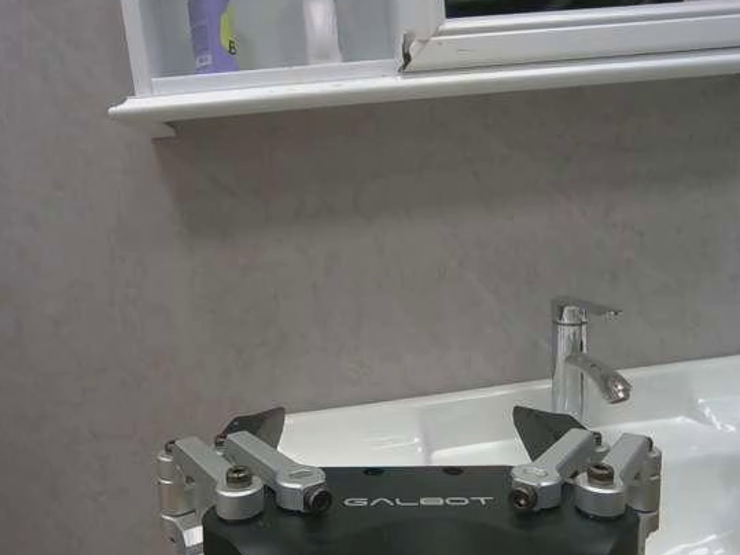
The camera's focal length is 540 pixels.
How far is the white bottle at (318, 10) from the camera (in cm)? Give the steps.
Actual size ~ 3.5 cm
Edges: (303, 12), (336, 8)
Size in pixels = sqrt((336 - 303)**2 + (12 - 8)**2) = 33 px
Distance = focal length * actual size / size in pixels = 540 * 3.5 / 33 = 57.3 cm
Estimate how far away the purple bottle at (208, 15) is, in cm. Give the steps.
Actual size ~ 4.1 cm
Edges: (190, 18), (229, 12)
Size in pixels = sqrt((229 - 190)**2 + (18 - 12)**2) = 39 px
Distance = focal length * actual size / size in pixels = 540 * 4.1 / 39 = 56.8 cm
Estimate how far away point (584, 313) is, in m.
0.622
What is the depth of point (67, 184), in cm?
64.3
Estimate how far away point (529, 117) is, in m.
0.681
